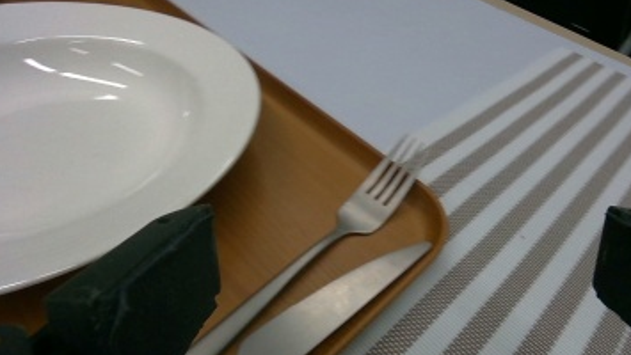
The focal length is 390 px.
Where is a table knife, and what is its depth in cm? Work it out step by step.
Pixel: (292, 334)
Edge pixels: (298, 303), (325, 336)
Size in pixels = sqrt((325 - 298)**2 + (336 - 303)**2) = 43 px
Physical size ~ 1.8 cm
Depth = focal length * physical size / size in pixels = 390 * 1.8 / 43 = 16.3 cm
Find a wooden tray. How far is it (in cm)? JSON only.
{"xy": [304, 164], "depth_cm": 22.5}
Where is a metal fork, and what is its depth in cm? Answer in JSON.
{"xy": [375, 199], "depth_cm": 21.1}
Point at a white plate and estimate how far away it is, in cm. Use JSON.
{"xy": [127, 91], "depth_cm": 24.0}
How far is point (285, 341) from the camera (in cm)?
15.0
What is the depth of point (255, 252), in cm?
18.0
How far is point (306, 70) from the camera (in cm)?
30.5
